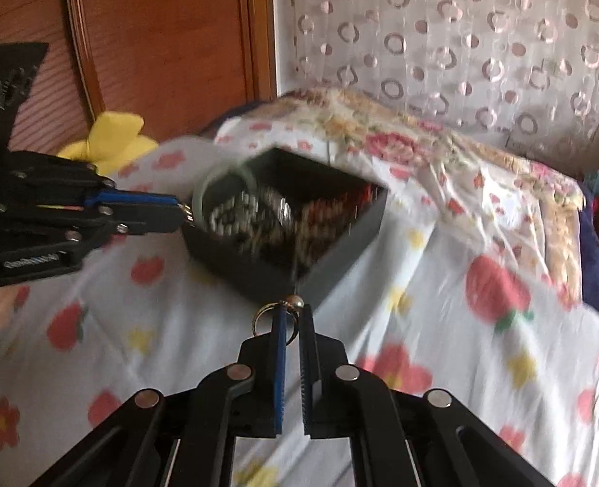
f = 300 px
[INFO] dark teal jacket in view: No
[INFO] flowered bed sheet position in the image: column 439, row 302
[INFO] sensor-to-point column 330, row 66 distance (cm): 182
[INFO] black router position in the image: No black router visible
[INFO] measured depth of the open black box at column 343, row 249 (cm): 20
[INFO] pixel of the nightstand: Nightstand not found
